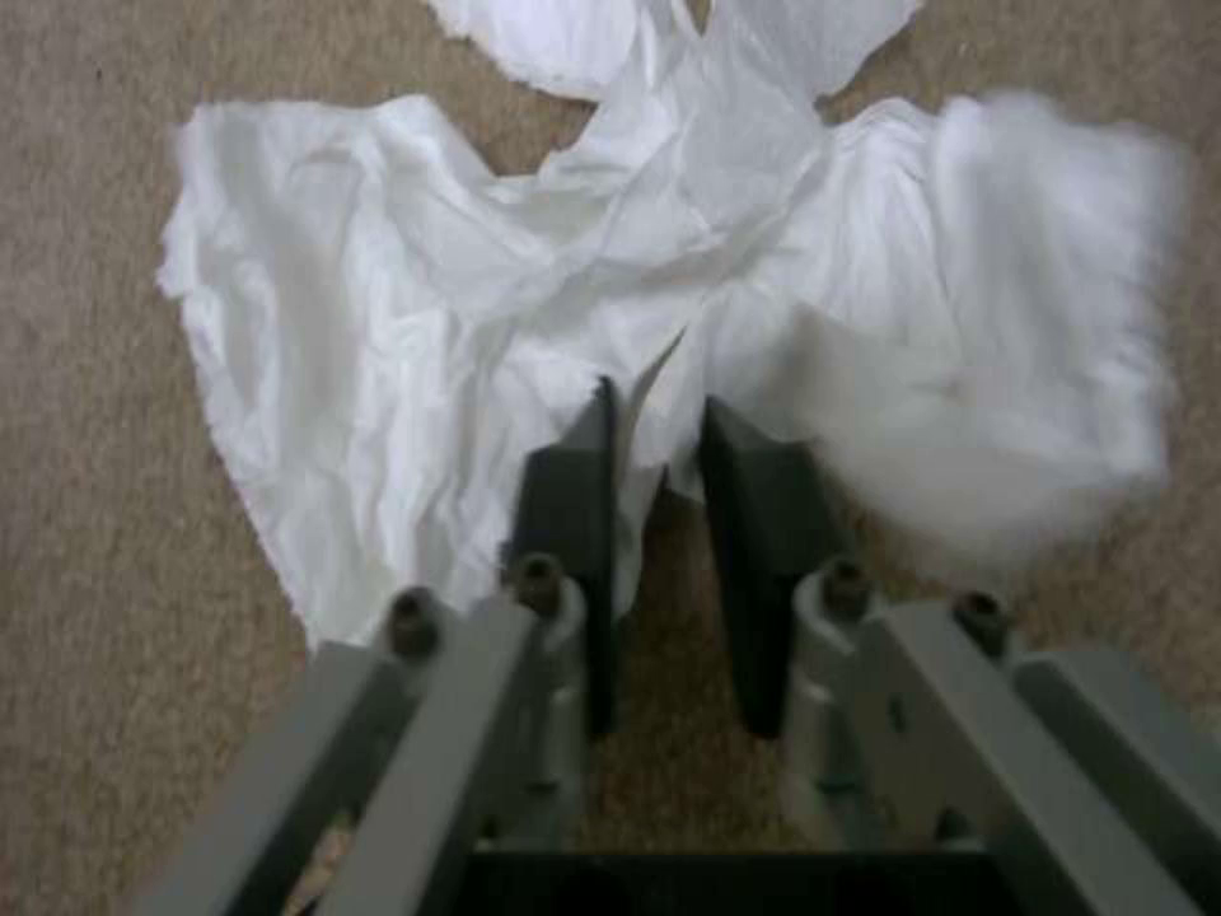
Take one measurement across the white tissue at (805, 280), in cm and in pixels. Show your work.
Actual span ≈ 21.1 cm
Opposite edges: (188, 342), (1175, 244)
Span in pixels = √((1175 - 188)² + (342 - 244)²) = 992 px
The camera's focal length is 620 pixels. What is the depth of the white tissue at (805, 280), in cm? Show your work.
Depth = focal length × actual span / span in pixels = 620 × 21.1 / 992 = 13.2 cm
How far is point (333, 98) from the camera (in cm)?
15.7
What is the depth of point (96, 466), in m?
0.14
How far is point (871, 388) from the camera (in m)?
0.12
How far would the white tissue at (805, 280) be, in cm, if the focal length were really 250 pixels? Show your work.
Depth = focal length × actual span / span in pixels = 250 × 21.1 / 992 = 5.3 cm
